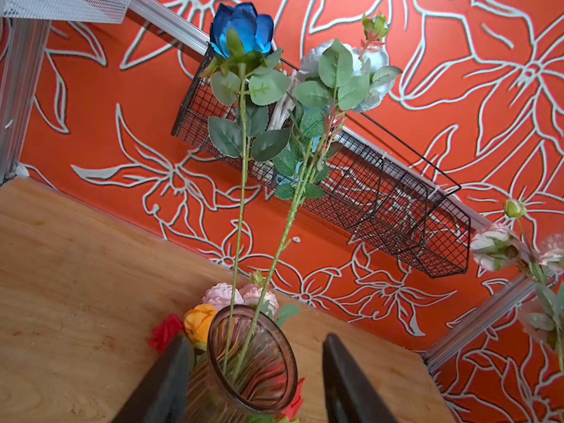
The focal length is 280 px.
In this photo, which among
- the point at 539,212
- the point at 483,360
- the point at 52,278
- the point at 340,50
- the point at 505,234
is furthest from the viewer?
the point at 483,360

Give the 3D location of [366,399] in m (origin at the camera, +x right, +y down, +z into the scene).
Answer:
(0.019, 0.040, 0.072)

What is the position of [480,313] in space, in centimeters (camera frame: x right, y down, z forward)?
(54.5, 26.2, 88.1)

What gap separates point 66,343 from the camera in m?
0.375

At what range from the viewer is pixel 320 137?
30.8cm

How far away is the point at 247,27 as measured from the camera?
0.235 meters

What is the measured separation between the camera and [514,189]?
699mm

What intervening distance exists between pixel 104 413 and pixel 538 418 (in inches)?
35.04

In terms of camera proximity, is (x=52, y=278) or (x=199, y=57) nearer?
(x=52, y=278)

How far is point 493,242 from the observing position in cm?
52.2

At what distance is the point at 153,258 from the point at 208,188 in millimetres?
178

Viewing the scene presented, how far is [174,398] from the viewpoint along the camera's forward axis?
82 mm

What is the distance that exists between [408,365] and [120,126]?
91.0 cm

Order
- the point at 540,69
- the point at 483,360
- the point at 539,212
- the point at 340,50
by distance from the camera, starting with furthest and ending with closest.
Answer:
the point at 483,360
the point at 539,212
the point at 540,69
the point at 340,50

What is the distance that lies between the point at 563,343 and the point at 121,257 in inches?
26.76

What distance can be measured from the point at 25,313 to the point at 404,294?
0.827 metres

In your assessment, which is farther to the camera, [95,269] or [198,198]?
[198,198]

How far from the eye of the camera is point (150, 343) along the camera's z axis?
430mm

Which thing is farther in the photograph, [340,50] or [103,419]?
[103,419]

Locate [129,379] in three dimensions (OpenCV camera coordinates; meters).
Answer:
(-0.215, 0.218, 0.395)

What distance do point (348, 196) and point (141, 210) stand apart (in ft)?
1.540

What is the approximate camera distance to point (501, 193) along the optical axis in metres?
0.702

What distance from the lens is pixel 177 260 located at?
2.006ft
